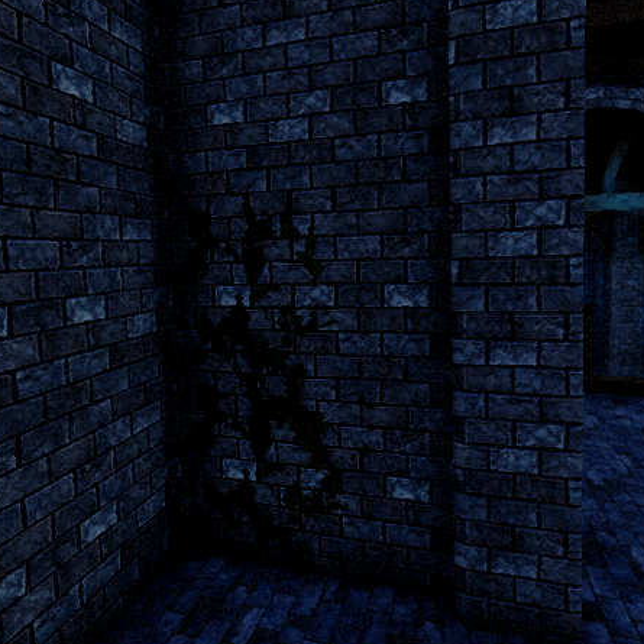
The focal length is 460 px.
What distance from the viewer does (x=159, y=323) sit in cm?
407

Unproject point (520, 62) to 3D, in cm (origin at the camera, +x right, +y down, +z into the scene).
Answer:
(129, -169, 286)

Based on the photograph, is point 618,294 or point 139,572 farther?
point 618,294

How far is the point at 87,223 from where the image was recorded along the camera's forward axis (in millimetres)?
3242

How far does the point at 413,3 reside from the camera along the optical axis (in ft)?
10.6

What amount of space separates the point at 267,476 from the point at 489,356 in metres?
2.21

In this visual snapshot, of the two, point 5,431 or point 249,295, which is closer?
point 5,431

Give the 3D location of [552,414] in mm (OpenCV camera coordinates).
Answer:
(1544, 606, 3148)

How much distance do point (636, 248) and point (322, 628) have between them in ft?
55.5

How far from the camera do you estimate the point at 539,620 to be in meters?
3.39

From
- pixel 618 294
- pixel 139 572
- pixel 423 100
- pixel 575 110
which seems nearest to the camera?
pixel 575 110

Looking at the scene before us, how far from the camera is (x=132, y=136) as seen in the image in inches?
143

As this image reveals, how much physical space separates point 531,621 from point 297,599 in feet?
5.64

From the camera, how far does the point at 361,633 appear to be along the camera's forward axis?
351 centimetres

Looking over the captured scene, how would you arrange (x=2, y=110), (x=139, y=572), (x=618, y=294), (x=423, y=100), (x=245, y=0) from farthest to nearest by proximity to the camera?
(x=618, y=294)
(x=139, y=572)
(x=245, y=0)
(x=423, y=100)
(x=2, y=110)

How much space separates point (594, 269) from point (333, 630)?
762 inches

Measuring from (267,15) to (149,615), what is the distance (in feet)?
15.7

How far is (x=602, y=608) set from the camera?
364 cm

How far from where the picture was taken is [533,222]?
2.99 m

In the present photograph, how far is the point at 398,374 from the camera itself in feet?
12.2

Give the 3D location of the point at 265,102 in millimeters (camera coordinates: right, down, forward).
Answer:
(-463, -1823, 3682)

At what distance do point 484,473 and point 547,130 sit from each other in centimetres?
236

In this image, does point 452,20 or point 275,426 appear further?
point 275,426
